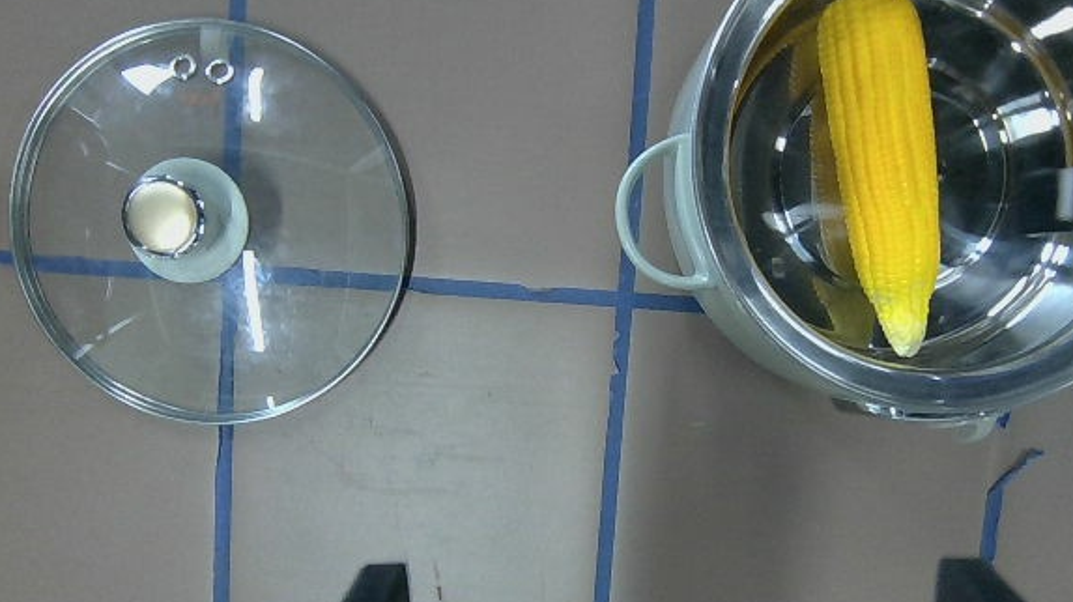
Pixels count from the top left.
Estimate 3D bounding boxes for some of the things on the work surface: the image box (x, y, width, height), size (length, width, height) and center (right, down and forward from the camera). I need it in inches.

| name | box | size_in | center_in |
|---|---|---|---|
| glass pot lid | [11, 19, 402, 405] | [9.1, 9.1, 2.6] | [-7.7, -1.7, 20.1] |

